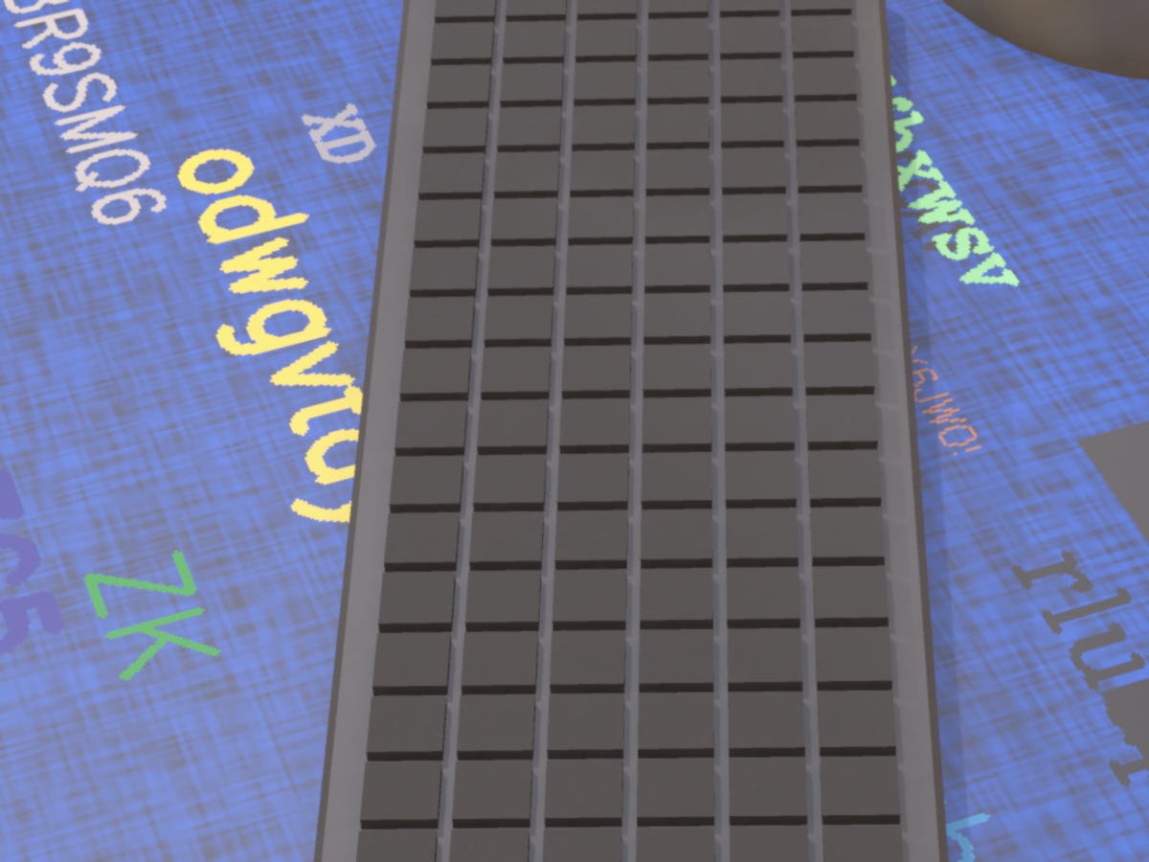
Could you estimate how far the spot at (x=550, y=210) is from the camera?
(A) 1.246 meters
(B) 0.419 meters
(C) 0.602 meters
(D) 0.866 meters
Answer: D
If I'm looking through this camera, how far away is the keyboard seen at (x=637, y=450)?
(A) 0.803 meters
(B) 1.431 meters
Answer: A
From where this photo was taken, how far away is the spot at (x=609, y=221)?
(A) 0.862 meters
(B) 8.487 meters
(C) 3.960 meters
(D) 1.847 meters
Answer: A
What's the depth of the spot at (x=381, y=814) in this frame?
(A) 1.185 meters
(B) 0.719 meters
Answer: B
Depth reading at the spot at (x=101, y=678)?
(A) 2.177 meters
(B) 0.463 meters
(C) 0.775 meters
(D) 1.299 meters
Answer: C
